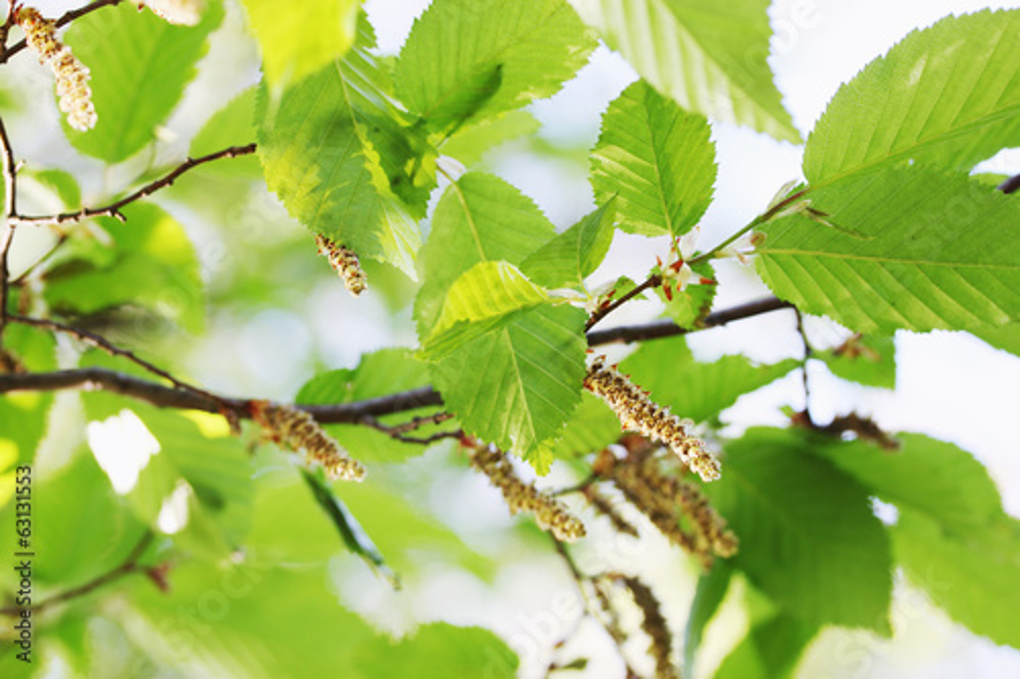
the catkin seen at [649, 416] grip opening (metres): 0.008
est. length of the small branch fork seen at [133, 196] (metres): 0.068
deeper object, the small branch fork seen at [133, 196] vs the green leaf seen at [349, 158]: small branch fork
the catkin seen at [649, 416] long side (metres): 0.039
